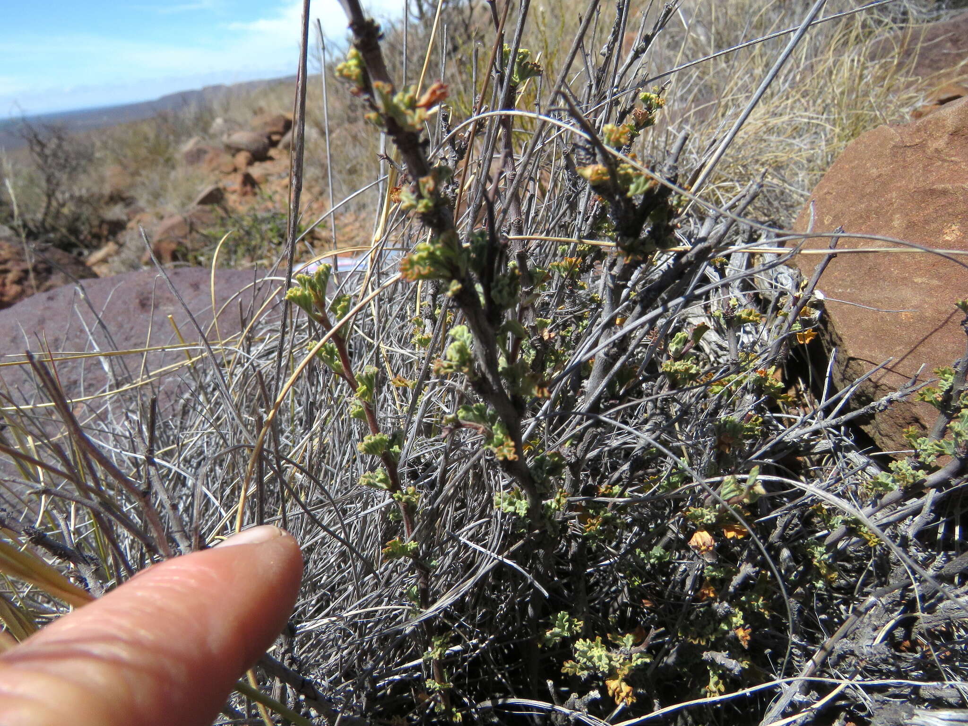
real distance the spot at [350, 519] to the red-brown rock at [180, 233]	2549 mm
depth reading for the red-brown rock at [180, 233]	2940 mm
the spot at [1, 292] or the spot at [350, 519] in front	the spot at [350, 519]
proximity winner the spot at [277, 600] vs the spot at [329, 539]	the spot at [277, 600]
